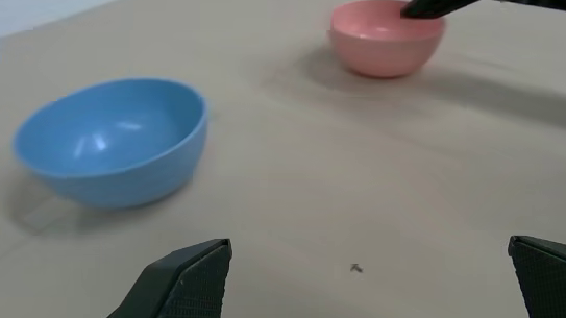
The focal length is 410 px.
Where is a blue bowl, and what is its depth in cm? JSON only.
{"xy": [109, 141], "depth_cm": 34.8}
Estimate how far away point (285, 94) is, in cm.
43.4
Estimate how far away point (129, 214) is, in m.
0.305
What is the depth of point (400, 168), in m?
0.341
